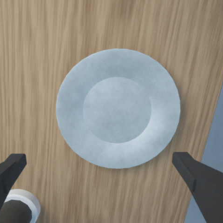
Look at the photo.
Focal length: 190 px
the plate at (118, 108) distance to camera (centimeters)	35.8
the spot at (24, 141) camera distance (centimeters)	37.9
nearest to cam (the spot at (152, 220)|the spot at (82, 120))	spot at (82, 120)
the spot at (12, 124) depth value (centimeters)	37.0
direct distance the spot at (152, 220)–the plate at (118, 108) (centimeters)	26.3
